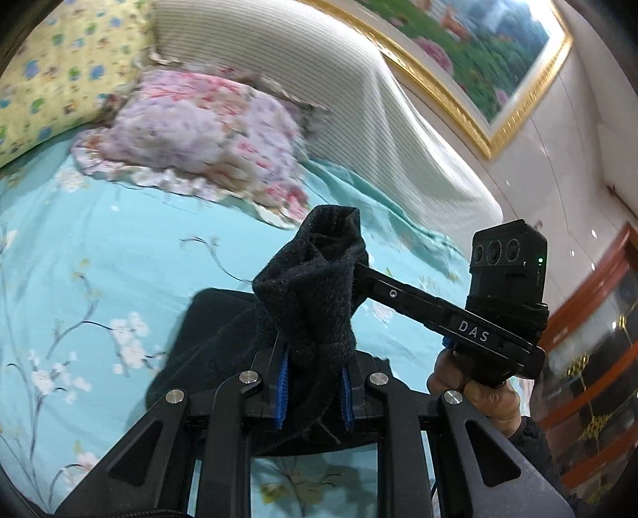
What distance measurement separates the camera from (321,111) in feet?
1.51

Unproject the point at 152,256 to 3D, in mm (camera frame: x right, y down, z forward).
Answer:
(-197, -15, 256)

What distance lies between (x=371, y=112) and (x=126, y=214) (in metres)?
0.53

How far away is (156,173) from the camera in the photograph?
0.32 metres

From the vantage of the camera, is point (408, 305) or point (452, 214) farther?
point (452, 214)

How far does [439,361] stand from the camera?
0.564ft

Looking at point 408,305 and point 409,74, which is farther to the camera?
point 409,74

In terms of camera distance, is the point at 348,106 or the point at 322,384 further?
the point at 348,106

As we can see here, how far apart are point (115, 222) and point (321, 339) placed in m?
0.31

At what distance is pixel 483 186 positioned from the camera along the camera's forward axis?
758 millimetres

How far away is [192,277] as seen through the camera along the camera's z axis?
0.28 m

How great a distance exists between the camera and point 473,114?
0.66 m

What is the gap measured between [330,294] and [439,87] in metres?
0.90

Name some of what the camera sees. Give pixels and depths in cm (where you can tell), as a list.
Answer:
- black fuzzy knit pants (315, 295): 9.2 cm
- striped cream padded headboard (359, 100): 44.8 cm
- gold-framed landscape painting (471, 52)
- turquoise floral cotton sheet (100, 247)

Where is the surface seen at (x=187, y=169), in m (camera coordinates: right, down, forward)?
(-0.213, -0.165, 0.352)

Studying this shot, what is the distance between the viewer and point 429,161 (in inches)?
23.80

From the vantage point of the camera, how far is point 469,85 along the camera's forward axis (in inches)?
22.16

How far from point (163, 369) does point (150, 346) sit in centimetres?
2.7
